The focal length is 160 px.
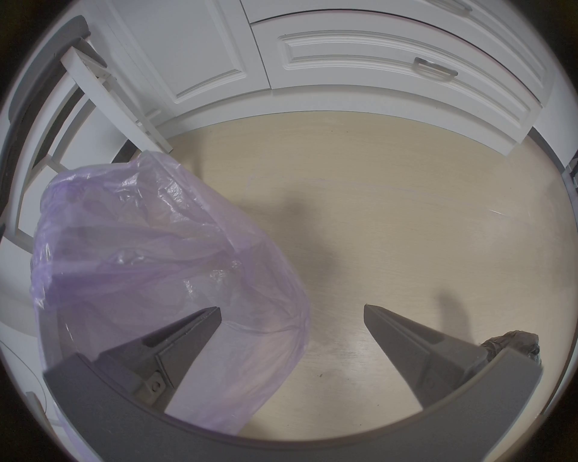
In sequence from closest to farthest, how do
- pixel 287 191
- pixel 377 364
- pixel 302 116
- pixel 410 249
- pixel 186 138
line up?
1. pixel 377 364
2. pixel 410 249
3. pixel 287 191
4. pixel 302 116
5. pixel 186 138

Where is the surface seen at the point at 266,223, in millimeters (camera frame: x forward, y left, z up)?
(277, 39, 14)

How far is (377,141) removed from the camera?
0.965 feet

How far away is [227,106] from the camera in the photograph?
1.297ft

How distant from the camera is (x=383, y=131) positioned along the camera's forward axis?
0.303 meters

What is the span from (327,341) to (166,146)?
769 millimetres

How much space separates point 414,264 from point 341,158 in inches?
9.37

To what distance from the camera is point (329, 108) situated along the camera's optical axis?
1.166 ft

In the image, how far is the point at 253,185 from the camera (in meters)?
0.316

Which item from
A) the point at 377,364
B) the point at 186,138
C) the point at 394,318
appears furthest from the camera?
the point at 186,138

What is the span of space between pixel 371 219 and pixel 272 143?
0.948 ft

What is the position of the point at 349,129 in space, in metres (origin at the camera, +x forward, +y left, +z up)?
(0.324, -0.148, 0.248)

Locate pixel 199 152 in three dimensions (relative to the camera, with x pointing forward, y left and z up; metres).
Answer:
(0.422, 0.285, 0.254)

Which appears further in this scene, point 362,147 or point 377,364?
point 362,147

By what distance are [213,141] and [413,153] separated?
55.1 cm

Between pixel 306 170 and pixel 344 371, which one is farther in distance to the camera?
pixel 306 170

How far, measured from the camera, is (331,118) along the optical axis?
350mm

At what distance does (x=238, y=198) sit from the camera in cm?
31.2

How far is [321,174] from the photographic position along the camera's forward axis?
0.290 m

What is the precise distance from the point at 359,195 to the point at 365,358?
260mm

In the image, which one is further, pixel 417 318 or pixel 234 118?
pixel 234 118

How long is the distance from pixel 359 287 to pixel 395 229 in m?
0.110

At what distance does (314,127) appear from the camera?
13.73 inches
